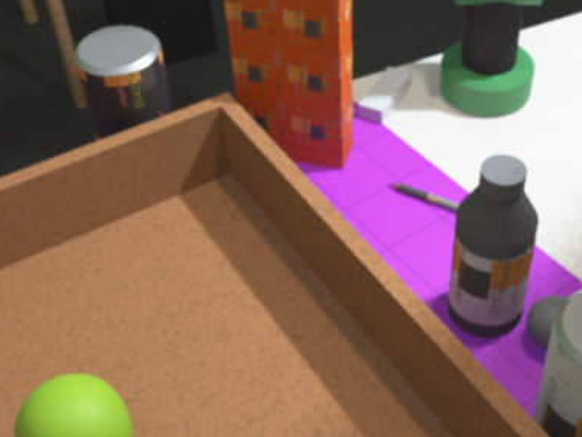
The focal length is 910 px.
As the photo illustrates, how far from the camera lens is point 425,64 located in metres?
0.90

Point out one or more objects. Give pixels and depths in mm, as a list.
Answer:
- bottle (493, 250): 586 mm
- block (385, 94): 836 mm

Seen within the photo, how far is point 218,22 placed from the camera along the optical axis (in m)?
2.18

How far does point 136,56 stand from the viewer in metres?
0.71

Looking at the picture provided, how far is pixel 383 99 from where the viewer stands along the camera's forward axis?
0.83 meters

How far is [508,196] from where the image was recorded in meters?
0.57

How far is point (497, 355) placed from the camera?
0.64 meters

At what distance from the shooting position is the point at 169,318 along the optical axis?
2.222 feet
